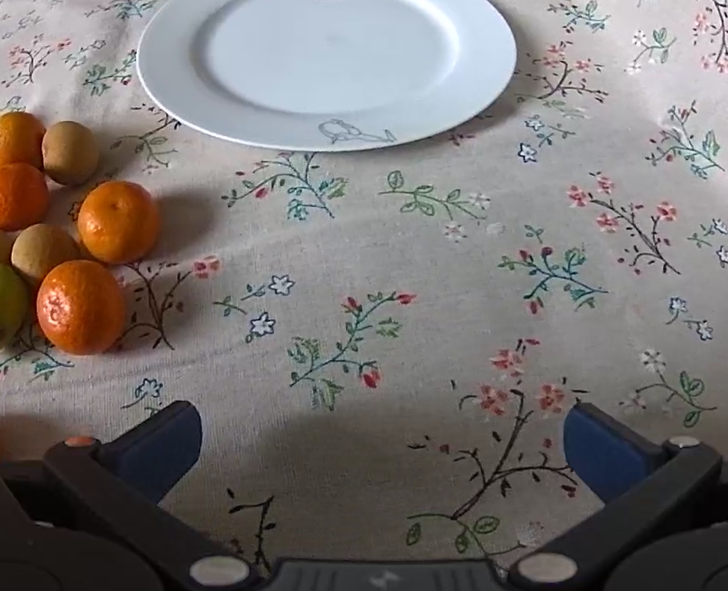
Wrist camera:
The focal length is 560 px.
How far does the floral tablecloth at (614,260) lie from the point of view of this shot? It's about 212 mm away.
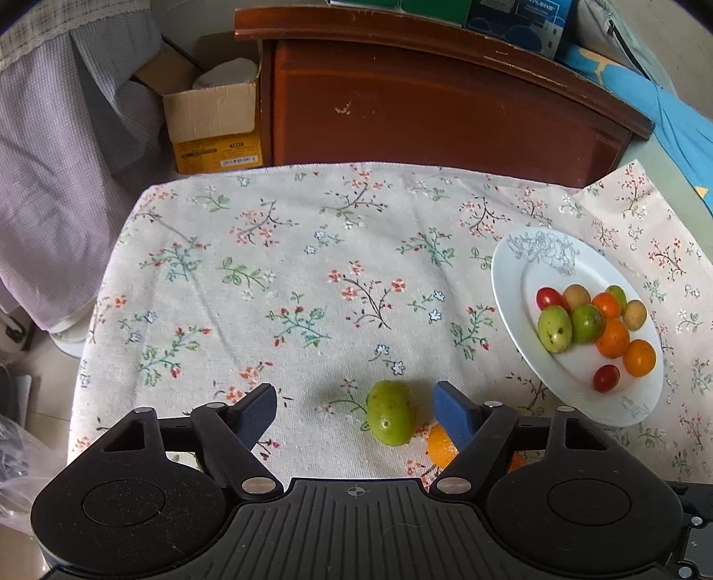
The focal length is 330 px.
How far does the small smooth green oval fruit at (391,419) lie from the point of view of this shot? It's about 159 mm away.
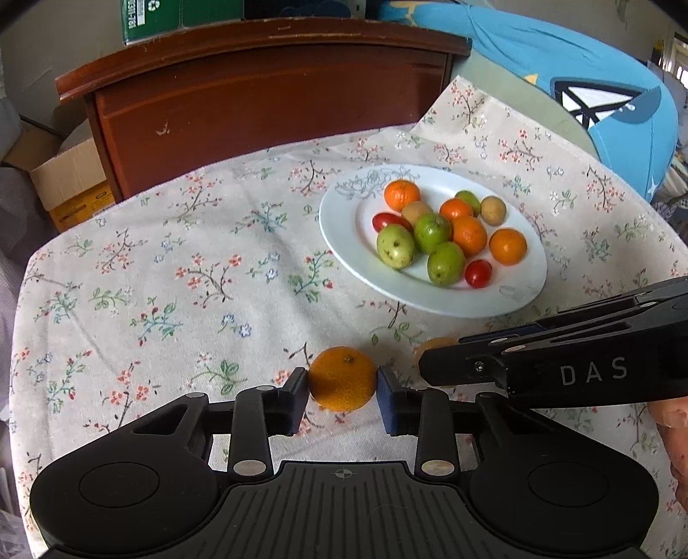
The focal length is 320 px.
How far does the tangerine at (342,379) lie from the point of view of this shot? It's about 141 mm away.
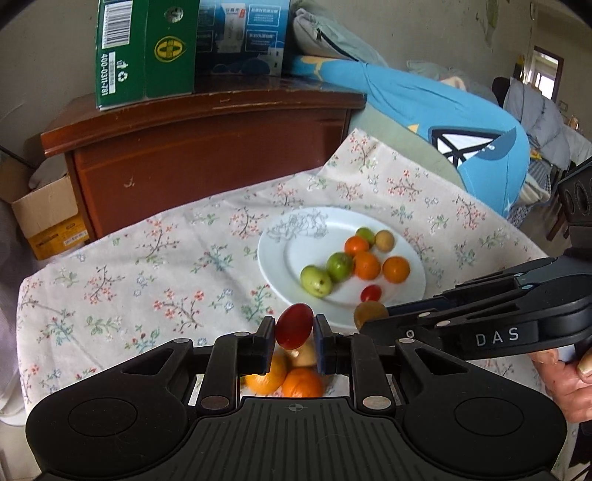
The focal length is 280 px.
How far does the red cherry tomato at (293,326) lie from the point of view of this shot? It's about 148 mm away.
